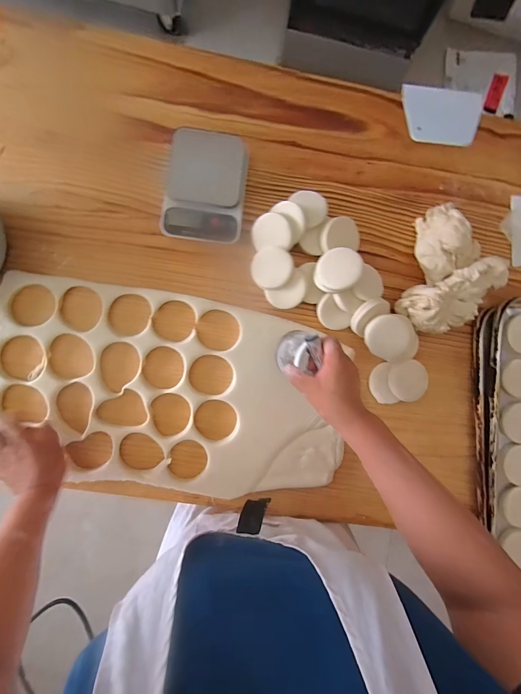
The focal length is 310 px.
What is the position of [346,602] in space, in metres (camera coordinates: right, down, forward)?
(0.060, 0.178, 0.213)

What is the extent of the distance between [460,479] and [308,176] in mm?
593

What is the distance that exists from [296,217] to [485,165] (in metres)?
0.372

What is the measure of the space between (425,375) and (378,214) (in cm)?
29.7

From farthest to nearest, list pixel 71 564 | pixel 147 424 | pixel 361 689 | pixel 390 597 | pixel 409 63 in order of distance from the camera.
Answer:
pixel 71 564
pixel 409 63
pixel 147 424
pixel 390 597
pixel 361 689

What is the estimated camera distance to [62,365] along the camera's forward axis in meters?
0.506

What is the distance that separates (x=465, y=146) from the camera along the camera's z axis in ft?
1.779

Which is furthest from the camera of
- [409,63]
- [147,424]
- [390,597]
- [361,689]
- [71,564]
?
[71,564]

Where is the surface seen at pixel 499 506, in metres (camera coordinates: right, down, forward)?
(0.395, 0.264, 0.506)

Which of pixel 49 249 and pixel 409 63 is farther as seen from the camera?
pixel 409 63

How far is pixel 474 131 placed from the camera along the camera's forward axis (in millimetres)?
534

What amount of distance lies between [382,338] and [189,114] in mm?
507

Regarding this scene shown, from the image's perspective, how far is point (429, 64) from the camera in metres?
1.122

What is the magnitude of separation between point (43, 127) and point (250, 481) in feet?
2.223

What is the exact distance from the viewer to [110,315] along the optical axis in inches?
19.69

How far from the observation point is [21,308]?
49.0 centimetres

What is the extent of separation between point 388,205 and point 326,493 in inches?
20.39

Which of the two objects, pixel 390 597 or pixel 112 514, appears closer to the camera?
pixel 390 597

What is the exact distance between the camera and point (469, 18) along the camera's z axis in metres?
1.002

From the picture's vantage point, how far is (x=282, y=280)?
1.645ft

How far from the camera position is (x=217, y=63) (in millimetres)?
543

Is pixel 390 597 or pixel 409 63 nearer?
pixel 390 597

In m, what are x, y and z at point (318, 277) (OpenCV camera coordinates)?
(0.094, -0.113, 0.499)
